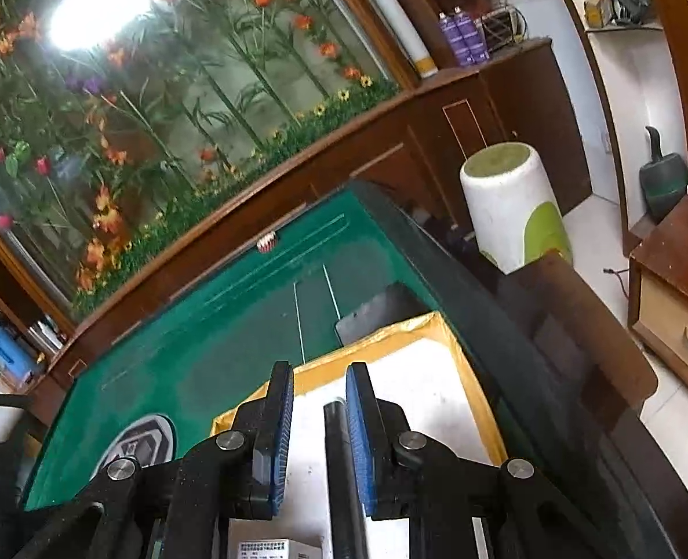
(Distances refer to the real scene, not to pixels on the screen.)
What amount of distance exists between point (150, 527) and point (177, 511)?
0.051ft

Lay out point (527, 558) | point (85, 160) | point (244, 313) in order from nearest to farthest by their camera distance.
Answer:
point (527, 558) → point (244, 313) → point (85, 160)

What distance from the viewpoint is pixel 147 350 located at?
56.1 centimetres

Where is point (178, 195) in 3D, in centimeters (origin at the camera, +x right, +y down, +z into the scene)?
(-63.0, -32.8, 124.8)

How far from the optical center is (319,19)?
1.06 m

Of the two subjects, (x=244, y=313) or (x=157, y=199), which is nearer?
(x=244, y=313)

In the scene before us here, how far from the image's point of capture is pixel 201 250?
124.7 cm

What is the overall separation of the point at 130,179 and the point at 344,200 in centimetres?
102.7

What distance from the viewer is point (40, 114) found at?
0.92m

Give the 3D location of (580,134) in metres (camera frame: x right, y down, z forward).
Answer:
(1.005, -0.607, 1.175)

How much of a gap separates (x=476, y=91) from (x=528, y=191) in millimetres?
432

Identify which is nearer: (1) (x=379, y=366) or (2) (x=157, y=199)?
(1) (x=379, y=366)

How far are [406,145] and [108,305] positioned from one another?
1348 millimetres

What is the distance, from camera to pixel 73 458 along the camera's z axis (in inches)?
15.96

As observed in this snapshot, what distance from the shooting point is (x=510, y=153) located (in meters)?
0.98

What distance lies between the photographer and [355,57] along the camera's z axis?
1.14 metres

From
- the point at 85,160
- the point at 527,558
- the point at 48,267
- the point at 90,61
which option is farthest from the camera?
the point at 48,267

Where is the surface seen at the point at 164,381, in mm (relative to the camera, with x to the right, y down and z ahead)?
(-248, 142, 440)

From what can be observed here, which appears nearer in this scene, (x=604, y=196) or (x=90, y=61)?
(x=90, y=61)

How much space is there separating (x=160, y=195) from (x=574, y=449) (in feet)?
4.68

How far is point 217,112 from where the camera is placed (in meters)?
1.15

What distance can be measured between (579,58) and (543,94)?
223mm

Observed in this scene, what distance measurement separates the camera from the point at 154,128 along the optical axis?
3.620ft
